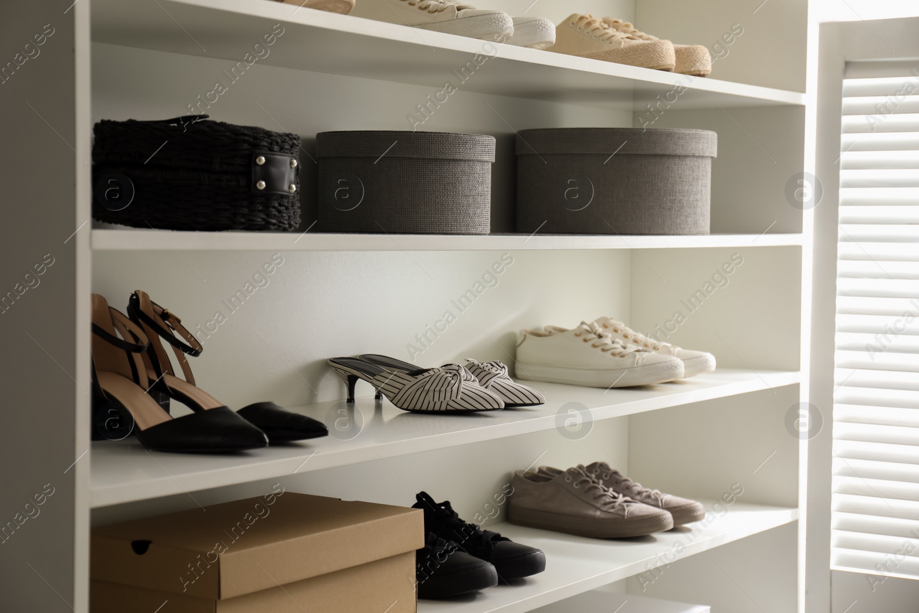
the depth at the black woven basket at (194, 176)?
A) 1.59m B) 0.32m C) 0.54m D) 0.93m
A) 1.59m

the depth at the gray sneaker at (581, 507)?
A) 0.25m B) 0.52m C) 1.07m D) 2.22m
D) 2.22m

Work out how far the gray round storage box at (614, 181) is from the camera's viewpoint.
A) 2.12m B) 0.89m C) 1.37m
A) 2.12m

Depth check: is the white sneaker at (590, 358) in front of the black high heel shoe at (188, 389) from the camera's point of view?
A) No B) Yes
A) No

Work out whether the point at (715, 257) or the point at (251, 226) is the more distant one.
A) the point at (251, 226) B) the point at (715, 257)
B) the point at (715, 257)

For the log: distance between the black high heel shoe at (188, 389) and the black woven basket at (194, 176)?
A) 0.50m B) 0.28m
B) 0.28m

If you measured straight from the gray round storage box at (614, 181) to the white sneaker at (590, 358) with a ruler, what would you get?
A) 0.27m B) 0.56m
A) 0.27m

